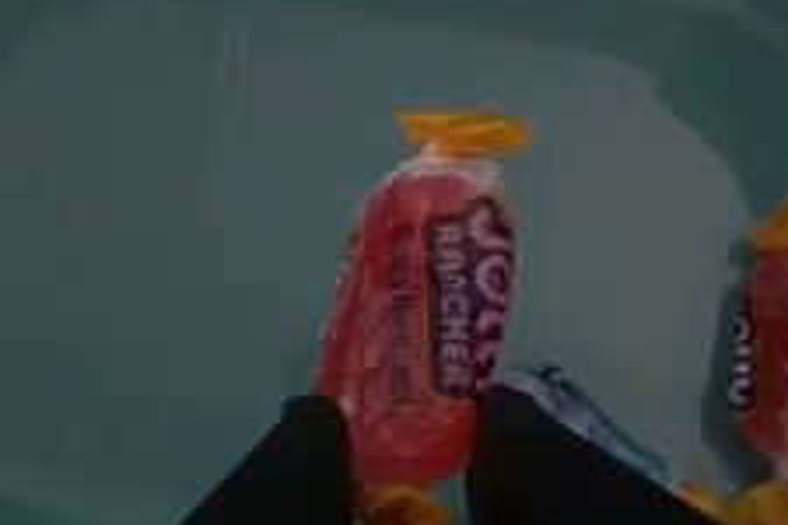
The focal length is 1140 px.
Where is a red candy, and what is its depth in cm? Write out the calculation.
Position in the image: (425, 292)
Endpoints: (342, 278), (502, 320)
Span in the image = sqrt((502 - 342)^2 + (320 - 278)^2) = 165 px
Physical span: about 1.6 cm
Distance from the camera = focal length * physical span / span in the image = 1140 * 1.6 / 165 = 11.1 cm
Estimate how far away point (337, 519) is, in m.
0.080
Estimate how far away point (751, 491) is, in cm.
16.5
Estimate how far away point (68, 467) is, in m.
0.176
